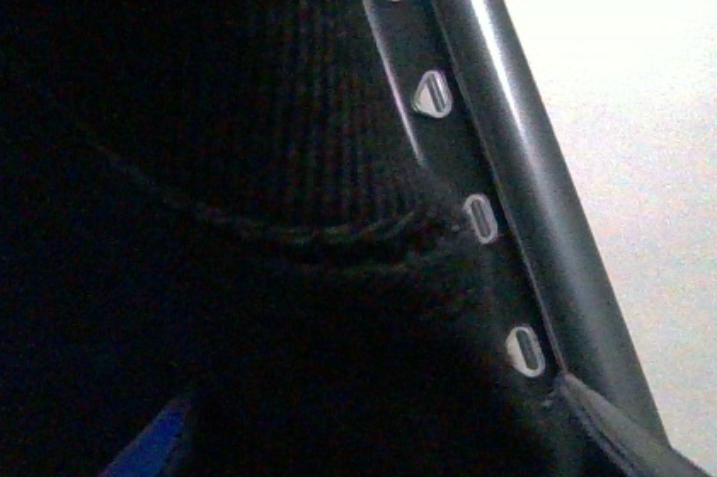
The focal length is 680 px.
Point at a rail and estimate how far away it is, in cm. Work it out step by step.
Position in the image: (487, 132)
Edges: (484, 148), (548, 124)
Span in the image = sqrt((548 - 484)^2 + (148 - 124)^2) = 68 px
True span: about 2.3 cm
Depth = focal length * true span / span in the image = 680 * 2.3 / 68 = 23.0 cm
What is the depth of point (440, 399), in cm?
7.2
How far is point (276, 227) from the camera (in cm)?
6.5
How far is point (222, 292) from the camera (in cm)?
7.0
